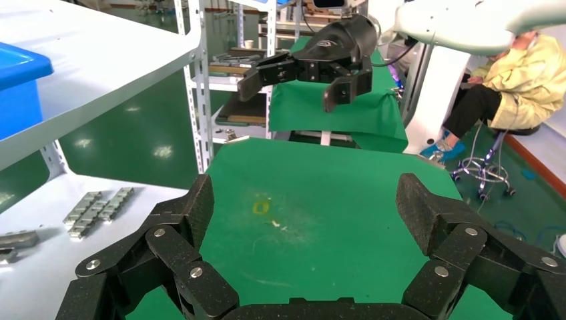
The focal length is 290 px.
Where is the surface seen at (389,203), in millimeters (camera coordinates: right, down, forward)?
(237, 89, 650)

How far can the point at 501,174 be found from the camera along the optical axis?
238.7 cm

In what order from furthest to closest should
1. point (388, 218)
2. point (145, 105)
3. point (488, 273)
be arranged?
point (145, 105), point (388, 218), point (488, 273)

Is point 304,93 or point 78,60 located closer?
point 78,60

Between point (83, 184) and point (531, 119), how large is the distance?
2.37 metres

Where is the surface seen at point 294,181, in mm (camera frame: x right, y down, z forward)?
(26, 43, 691)

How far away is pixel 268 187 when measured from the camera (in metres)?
0.66

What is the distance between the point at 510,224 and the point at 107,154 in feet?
9.41

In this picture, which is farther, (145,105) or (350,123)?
(145,105)

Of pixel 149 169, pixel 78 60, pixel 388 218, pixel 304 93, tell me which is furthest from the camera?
pixel 149 169

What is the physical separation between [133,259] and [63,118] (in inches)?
10.53

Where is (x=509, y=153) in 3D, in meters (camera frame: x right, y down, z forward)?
(2.152, -0.101, 2.742)

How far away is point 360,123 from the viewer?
4.657ft

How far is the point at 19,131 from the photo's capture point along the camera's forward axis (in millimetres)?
260

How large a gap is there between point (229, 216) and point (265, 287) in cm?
17.3

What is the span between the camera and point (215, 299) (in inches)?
3.06

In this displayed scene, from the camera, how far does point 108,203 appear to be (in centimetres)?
72.7

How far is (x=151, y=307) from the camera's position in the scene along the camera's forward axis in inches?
16.32

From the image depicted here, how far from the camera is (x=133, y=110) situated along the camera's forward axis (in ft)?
8.96

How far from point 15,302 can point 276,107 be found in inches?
45.01

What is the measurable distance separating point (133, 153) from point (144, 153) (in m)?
0.07

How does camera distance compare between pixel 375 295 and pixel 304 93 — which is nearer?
pixel 375 295

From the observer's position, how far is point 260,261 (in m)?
0.49
